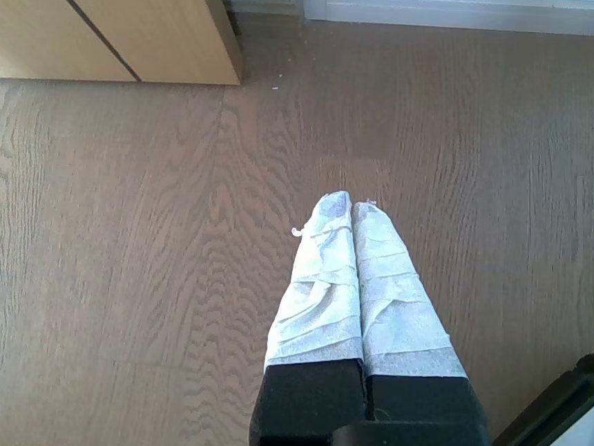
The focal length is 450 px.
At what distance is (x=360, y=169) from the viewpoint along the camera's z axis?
0.67m

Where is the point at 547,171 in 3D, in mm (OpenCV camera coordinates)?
(364, -74, 651)

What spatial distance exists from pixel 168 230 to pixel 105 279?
115 mm

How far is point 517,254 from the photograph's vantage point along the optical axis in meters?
0.63

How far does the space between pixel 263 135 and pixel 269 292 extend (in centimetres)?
23.5

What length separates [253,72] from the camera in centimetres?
70.7

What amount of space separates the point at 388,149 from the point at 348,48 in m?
0.17

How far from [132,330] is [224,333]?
0.13 metres

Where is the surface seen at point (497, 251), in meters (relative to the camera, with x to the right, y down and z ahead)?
(0.284, 0.040, 0.634)

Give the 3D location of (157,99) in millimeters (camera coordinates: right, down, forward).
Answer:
(-217, -192, 707)

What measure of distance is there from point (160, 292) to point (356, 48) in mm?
473

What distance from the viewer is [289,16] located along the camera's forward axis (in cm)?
68.0

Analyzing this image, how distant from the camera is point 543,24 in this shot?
2.222 ft

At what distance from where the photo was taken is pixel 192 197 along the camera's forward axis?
26.55 inches

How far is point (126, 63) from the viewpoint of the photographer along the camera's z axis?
63.9cm

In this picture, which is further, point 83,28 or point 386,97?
point 386,97

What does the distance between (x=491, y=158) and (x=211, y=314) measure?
1.530 feet

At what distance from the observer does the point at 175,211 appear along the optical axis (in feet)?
2.20

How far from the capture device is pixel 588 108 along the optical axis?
0.67 metres

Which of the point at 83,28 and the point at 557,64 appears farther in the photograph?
the point at 557,64
